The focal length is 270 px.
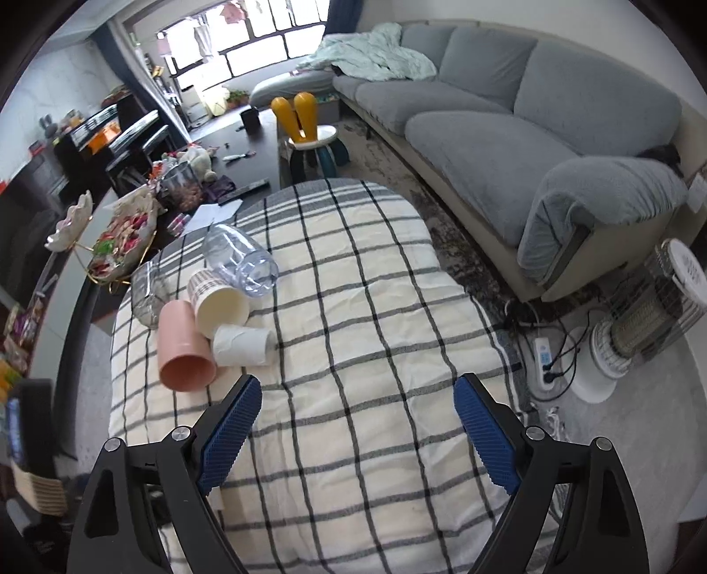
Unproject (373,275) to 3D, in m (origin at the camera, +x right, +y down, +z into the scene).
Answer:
(0.020, -0.036, 0.343)

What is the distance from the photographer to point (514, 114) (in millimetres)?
900

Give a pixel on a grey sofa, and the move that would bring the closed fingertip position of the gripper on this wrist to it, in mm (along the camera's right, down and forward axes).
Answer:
(507,115), offset (655, -862, 716)

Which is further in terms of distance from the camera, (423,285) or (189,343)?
(423,285)

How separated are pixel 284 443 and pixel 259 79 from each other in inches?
186.86

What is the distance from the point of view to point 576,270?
0.440 metres

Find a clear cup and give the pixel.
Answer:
(241, 258)

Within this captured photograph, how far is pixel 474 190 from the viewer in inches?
25.01

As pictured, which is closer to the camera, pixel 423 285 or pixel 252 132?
pixel 423 285

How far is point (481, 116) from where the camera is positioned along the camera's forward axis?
2.610ft

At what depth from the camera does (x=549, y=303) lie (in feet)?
2.530

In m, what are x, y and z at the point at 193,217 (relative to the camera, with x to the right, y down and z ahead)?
(-0.459, -0.243, 0.634)

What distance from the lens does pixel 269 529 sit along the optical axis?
0.193m

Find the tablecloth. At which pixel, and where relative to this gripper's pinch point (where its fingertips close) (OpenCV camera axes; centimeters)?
(376, 309), offset (2.0, -3.0, 18.7)

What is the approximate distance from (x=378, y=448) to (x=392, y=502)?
0.187ft

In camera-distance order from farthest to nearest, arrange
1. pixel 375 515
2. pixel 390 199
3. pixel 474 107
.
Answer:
1. pixel 474 107
2. pixel 390 199
3. pixel 375 515

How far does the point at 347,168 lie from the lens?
1.366m

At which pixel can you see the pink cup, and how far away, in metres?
(183, 348), 0.246 metres

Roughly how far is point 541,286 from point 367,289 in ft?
1.576

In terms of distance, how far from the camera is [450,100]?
3.036ft

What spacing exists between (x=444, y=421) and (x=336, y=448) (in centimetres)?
10.7

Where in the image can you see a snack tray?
(119, 243)

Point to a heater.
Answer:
[650,313]
